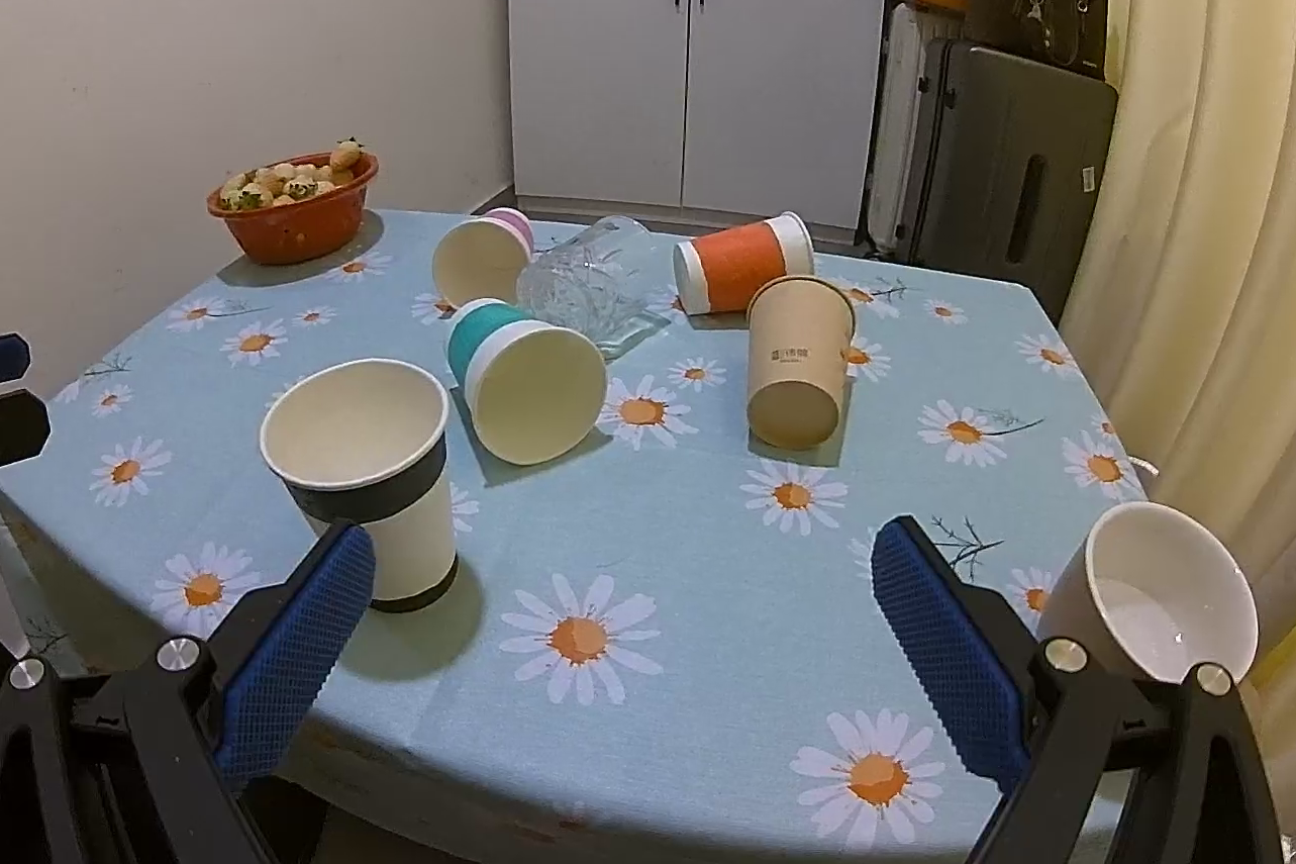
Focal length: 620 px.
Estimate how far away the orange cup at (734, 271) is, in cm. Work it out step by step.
Real size ≈ 10.3 cm
Opposite edges: (676, 287), (813, 251)
Size in the image = sqrt((813 - 676)^2 + (287 - 251)^2) = 142 px
Distance = focal length * real size / size in the image = 620 * 10.3 / 142 = 45.0 cm
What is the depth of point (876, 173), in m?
1.520
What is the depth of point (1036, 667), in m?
0.060
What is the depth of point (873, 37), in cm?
135.4
